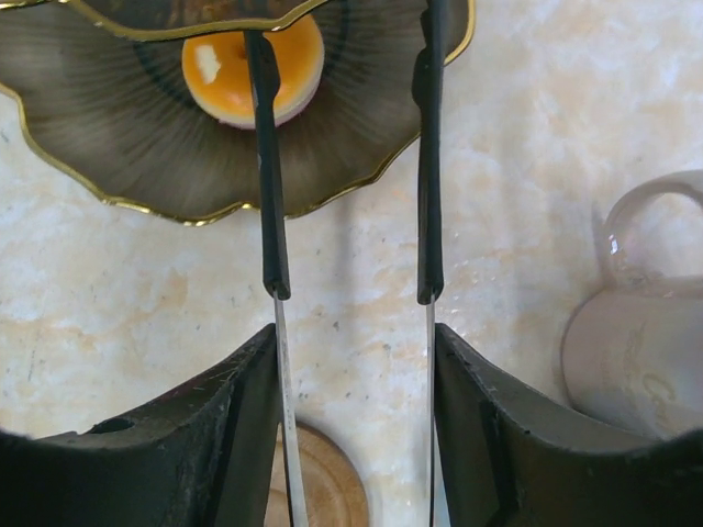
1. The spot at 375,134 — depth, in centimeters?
About 23.7 centimeters from the camera.
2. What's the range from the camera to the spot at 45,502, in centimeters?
About 4.2 centimeters.
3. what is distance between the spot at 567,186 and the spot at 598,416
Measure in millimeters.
I'd say 126 millimeters.
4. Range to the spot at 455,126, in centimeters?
Estimated at 26.9 centimeters.
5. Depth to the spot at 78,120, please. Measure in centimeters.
It's about 23.7 centimeters away.
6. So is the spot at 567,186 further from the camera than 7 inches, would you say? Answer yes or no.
yes
